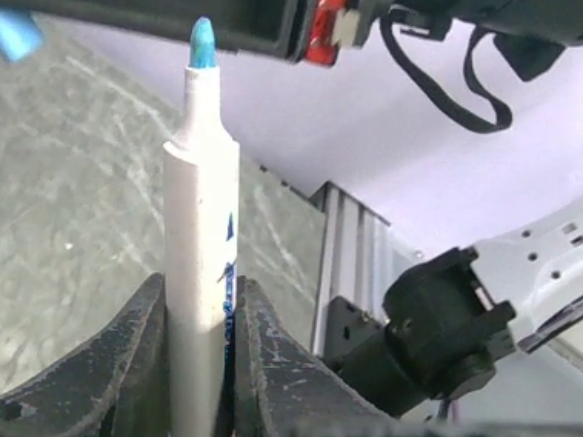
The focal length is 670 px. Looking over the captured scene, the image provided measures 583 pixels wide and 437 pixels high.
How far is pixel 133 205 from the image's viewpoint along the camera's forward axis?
53.2 centimetres

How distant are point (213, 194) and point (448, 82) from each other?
24.92 inches

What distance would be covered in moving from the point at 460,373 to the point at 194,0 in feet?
1.181

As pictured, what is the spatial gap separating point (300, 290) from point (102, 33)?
0.346 m

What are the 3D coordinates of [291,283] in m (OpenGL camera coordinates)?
(-0.002, -0.058, -0.599)

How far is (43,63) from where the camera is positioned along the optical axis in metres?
0.581

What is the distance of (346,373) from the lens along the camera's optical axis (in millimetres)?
523

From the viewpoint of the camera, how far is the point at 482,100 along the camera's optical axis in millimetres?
707

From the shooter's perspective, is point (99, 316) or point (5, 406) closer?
point (5, 406)

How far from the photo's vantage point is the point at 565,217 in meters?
0.467

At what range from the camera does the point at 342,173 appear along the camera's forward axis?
0.770m

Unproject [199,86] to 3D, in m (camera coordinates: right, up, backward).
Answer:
(-0.014, 0.020, -0.099)

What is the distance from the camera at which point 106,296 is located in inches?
17.68

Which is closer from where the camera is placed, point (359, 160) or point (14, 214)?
point (14, 214)

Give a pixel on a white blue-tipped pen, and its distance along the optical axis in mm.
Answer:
(200,226), 106 mm

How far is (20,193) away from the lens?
461mm

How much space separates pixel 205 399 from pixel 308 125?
0.637 m

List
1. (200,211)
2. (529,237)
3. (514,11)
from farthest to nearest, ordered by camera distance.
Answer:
(529,237)
(514,11)
(200,211)
